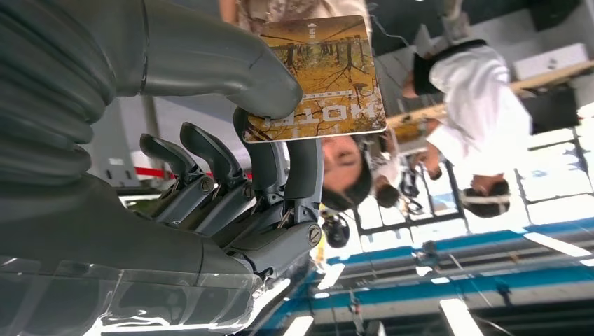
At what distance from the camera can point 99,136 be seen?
1152 mm
